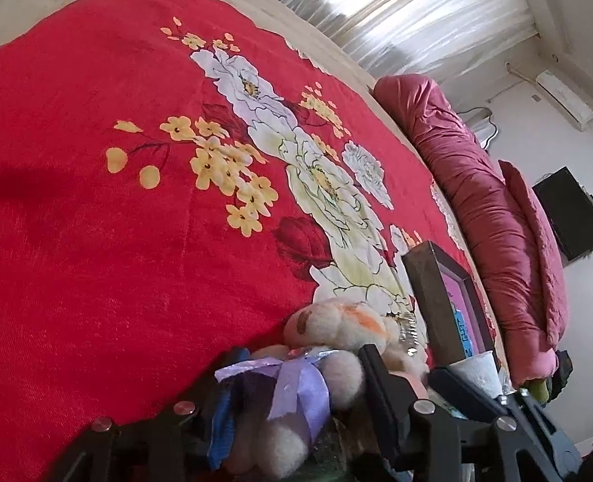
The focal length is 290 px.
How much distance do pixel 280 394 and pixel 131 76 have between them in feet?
0.701

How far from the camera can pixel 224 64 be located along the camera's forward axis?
0.275 meters

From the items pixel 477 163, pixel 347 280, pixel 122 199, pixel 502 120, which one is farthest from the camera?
pixel 502 120

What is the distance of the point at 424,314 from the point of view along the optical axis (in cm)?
28.2

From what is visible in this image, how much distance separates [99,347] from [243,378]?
5.4 centimetres

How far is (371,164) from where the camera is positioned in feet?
1.405

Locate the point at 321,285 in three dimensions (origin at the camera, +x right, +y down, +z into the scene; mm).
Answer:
(16, 29, 186)

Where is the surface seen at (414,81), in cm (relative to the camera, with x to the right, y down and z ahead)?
(45.8, -65.3, 95.7)

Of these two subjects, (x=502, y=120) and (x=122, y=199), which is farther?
(x=502, y=120)

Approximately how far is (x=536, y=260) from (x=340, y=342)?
93.3 centimetres

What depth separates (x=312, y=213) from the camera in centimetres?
22.8

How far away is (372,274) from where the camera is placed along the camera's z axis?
24.2cm

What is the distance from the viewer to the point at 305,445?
7.2 cm

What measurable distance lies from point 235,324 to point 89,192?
0.091 m

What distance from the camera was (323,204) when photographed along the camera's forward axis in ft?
0.817

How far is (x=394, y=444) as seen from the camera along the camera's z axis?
2.25 inches

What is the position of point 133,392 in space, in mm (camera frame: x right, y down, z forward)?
(-58, 51, 79)

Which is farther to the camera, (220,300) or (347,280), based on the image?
(347,280)

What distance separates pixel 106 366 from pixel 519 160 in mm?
3276

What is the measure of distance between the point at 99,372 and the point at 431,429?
106 millimetres

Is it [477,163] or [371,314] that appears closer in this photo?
[371,314]

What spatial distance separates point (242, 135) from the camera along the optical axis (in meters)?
0.223

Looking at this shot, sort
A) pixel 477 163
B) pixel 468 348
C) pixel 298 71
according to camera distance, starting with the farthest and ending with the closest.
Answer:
pixel 477 163, pixel 298 71, pixel 468 348
